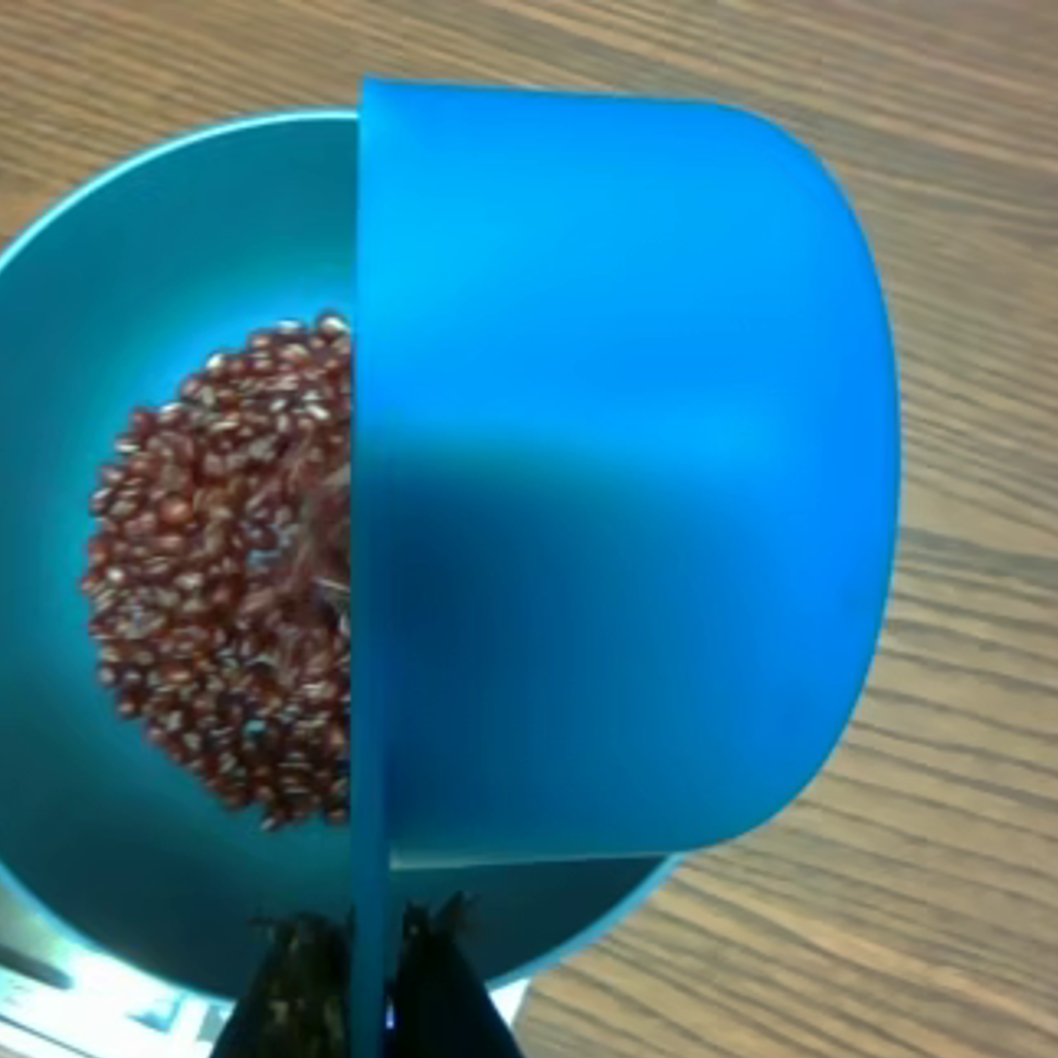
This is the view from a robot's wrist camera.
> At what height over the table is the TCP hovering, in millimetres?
197
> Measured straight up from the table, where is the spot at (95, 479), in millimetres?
52
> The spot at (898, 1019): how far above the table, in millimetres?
0
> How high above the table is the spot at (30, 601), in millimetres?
62
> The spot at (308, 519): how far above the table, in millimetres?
59
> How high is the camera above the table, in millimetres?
293
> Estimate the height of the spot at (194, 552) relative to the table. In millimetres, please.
59
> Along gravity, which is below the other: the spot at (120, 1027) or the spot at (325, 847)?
spot at (120, 1027)
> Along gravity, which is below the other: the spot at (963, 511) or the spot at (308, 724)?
spot at (963, 511)
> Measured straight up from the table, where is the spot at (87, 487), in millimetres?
52
